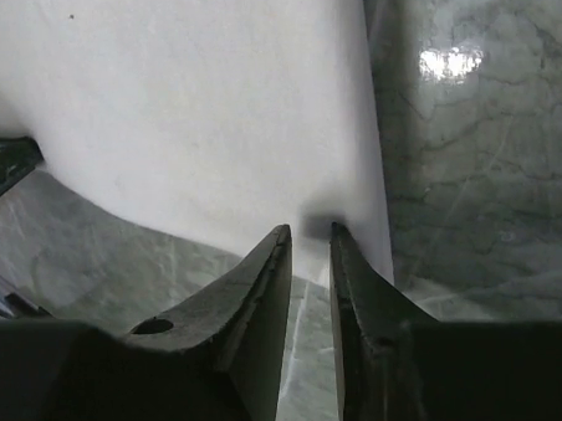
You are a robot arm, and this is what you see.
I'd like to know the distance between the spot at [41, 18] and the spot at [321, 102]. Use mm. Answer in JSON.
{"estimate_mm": 142}
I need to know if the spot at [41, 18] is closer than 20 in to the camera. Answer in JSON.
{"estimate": true}
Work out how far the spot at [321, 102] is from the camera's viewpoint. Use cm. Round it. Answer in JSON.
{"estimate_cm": 12}
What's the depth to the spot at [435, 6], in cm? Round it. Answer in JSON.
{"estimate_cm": 10}
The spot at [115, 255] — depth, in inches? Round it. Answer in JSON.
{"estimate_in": 12}
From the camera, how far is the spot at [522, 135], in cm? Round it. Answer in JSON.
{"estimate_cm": 10}
